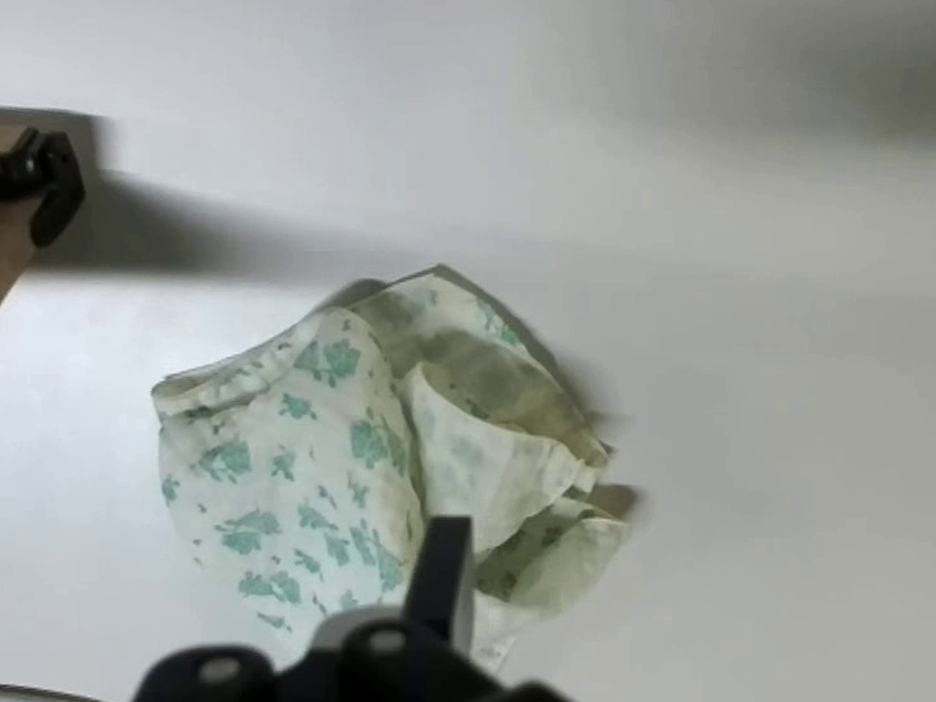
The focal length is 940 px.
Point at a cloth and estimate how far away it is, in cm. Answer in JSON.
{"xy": [292, 497], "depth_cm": 34.1}
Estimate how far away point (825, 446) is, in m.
0.407
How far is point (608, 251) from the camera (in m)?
0.366
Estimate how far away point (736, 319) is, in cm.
38.1
